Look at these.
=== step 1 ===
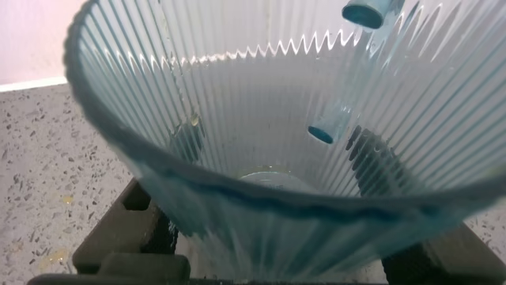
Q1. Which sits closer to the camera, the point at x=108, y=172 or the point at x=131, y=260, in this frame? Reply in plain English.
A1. Looks like the point at x=131, y=260.

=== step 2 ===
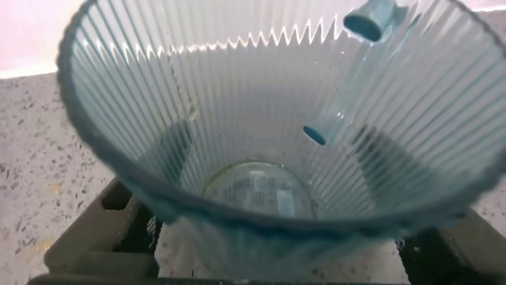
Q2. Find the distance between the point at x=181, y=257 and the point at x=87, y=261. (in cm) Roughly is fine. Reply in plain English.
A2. Estimated: 7 cm.

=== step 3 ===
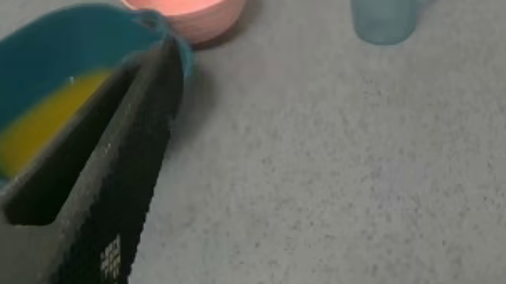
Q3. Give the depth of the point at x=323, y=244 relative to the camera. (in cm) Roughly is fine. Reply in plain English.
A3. 45 cm, roughly.

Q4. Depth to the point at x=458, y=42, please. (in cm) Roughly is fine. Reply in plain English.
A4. It's 59 cm away.

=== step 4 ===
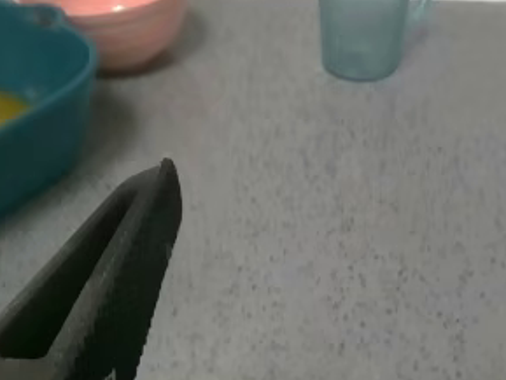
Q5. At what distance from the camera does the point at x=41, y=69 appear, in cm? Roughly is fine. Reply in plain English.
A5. The depth is 47 cm.

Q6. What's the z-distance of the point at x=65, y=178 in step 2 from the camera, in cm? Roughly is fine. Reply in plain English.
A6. That's 14 cm.

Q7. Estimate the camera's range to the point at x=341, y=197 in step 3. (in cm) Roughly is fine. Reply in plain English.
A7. 48 cm or so.

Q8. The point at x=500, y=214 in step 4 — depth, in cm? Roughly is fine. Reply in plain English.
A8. Around 37 cm.

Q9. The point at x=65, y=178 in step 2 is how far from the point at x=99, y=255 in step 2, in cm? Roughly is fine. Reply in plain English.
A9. They're about 11 cm apart.

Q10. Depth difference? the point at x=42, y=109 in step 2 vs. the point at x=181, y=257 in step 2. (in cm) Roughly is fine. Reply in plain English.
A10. Around 5 cm, I think.

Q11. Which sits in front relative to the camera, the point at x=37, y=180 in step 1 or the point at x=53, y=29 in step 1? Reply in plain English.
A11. The point at x=37, y=180 in step 1 is closer.

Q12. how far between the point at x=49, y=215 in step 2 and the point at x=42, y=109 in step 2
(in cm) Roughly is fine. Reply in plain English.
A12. Around 8 cm.

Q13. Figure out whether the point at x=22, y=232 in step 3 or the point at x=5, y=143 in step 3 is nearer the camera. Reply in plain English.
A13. The point at x=22, y=232 in step 3 is nearer.

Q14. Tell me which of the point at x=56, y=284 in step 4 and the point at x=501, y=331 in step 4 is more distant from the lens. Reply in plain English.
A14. My answer is the point at x=501, y=331 in step 4.

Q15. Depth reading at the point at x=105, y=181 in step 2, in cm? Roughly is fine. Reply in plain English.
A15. Roughly 14 cm from the viewpoint.

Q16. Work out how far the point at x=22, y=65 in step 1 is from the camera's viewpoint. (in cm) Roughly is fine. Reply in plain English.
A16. Depth: 19 cm.

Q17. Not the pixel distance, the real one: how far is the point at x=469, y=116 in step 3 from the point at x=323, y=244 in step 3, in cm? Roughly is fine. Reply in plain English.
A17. Roughly 20 cm in a straight line.

